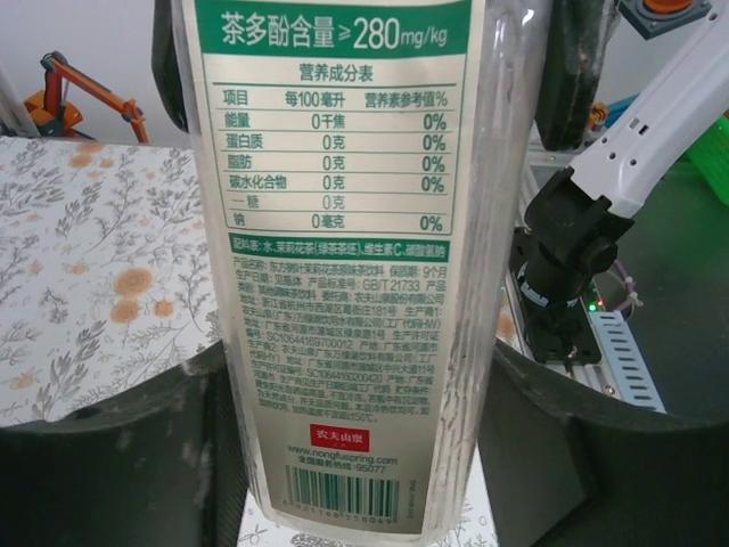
What is the true 3D distance from the point at 312,332 to the green-and-white label at 342,228 (cm)?
Answer: Roughly 2.0 cm.
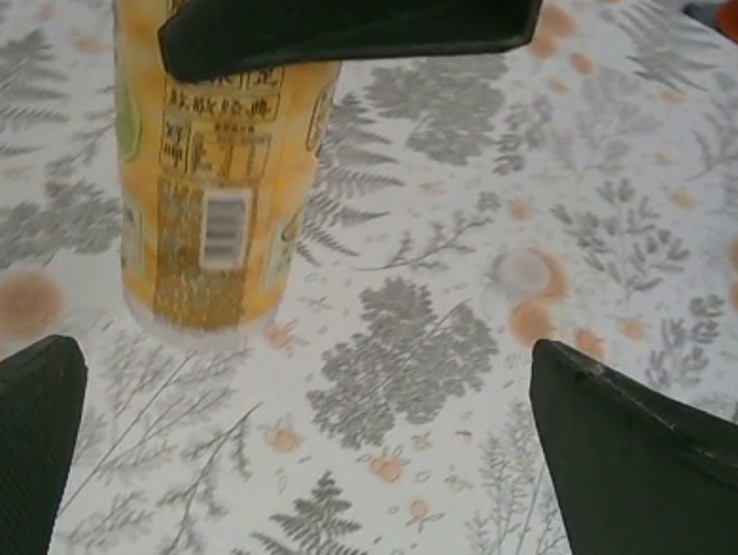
What is the true 3D distance from the point at 52,470 to the point at 491,110 (cm)?
Answer: Roughly 51.0 cm.
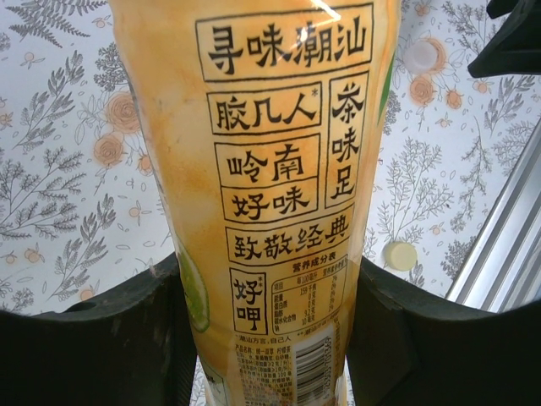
What is the true 3D distance from the point at 151,293 to the point at 185,280 (cm)?
Answer: Roughly 0.9 cm.
